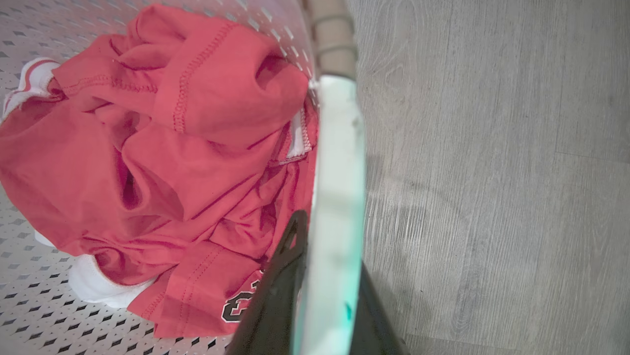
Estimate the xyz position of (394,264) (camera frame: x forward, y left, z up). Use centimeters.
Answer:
(38.0, -12.2, -13.5)

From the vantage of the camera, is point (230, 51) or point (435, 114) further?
point (435, 114)

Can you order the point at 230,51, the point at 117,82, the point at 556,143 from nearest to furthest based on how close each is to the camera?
1. the point at 230,51
2. the point at 117,82
3. the point at 556,143

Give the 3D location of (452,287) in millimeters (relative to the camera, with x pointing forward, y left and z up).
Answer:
(375, -212, -170)

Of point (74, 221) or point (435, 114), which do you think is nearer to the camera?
point (74, 221)

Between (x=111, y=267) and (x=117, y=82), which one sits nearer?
(x=117, y=82)

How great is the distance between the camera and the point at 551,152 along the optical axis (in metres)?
0.363

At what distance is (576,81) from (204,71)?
535 millimetres

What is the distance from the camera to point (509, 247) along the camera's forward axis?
0.369 meters

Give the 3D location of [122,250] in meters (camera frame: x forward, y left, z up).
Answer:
(0.160, 0.130, -0.050)

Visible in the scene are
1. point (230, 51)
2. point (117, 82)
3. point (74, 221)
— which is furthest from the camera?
point (74, 221)

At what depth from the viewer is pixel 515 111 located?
1.212ft

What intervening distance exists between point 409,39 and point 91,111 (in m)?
0.416

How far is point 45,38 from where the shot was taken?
5.94 inches

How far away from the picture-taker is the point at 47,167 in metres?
0.145

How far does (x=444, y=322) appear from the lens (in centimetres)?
37.4

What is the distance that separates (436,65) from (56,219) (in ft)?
1.553

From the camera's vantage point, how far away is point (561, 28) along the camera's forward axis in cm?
36.7

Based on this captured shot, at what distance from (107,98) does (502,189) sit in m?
0.470

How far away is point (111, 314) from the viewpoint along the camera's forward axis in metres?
0.163

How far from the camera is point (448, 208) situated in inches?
14.79

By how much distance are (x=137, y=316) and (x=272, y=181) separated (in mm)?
133

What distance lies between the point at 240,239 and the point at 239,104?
95mm
